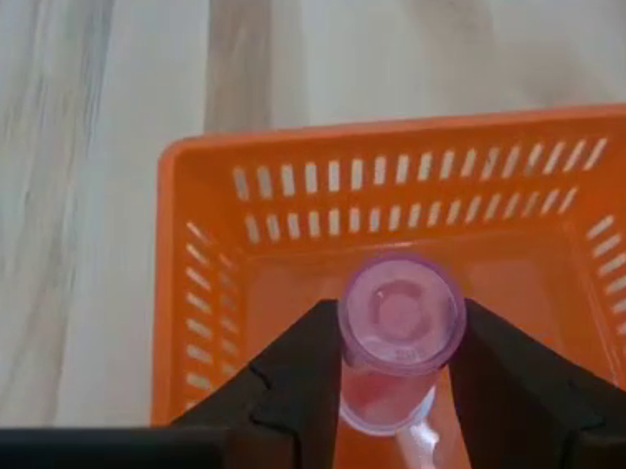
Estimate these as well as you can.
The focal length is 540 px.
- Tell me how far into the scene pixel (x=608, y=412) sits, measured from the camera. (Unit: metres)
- That's 0.060 metres.
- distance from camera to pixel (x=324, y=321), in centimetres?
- About 9.3 centimetres from the camera.
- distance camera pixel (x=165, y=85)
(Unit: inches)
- Roughly 9.1 inches from the viewpoint.
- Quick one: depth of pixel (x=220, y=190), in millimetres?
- It's roughly 163 millimetres from the lens.
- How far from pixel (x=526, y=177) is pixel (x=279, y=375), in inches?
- roughly 5.1 inches
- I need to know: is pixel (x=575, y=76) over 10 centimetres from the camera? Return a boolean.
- True
